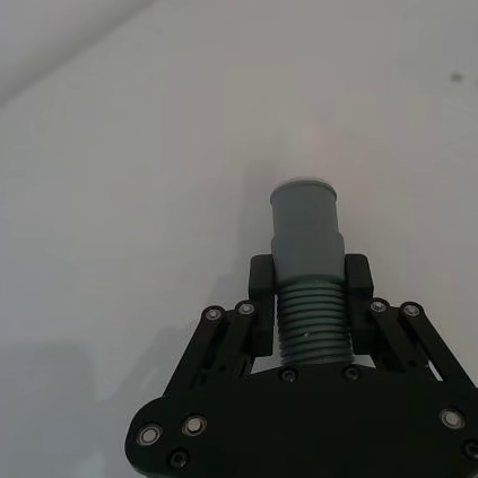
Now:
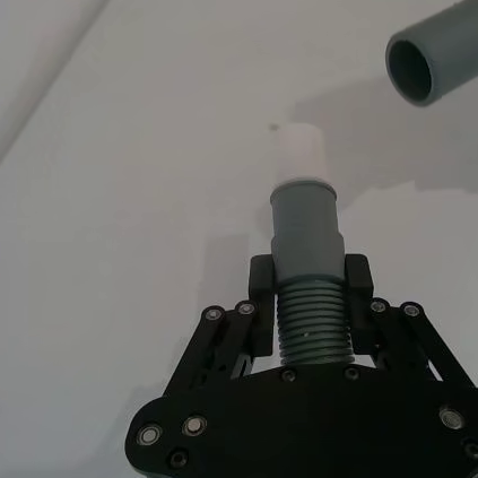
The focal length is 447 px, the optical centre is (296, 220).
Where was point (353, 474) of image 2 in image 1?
on the gripper
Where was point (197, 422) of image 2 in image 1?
on the gripper
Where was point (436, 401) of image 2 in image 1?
on the gripper
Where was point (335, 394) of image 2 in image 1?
on the gripper
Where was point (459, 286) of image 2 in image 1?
out of view
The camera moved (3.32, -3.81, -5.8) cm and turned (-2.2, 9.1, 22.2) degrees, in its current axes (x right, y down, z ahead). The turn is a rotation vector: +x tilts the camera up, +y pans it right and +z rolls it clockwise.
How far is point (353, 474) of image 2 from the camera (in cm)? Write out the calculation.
Same point in image 1: it moves with the camera, so can't triangulate
Estimated depth ≈ 8.0 cm
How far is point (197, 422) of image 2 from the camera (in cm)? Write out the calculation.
Same point in image 1: it moves with the camera, so can't triangulate
Estimated depth ≈ 9.3 cm
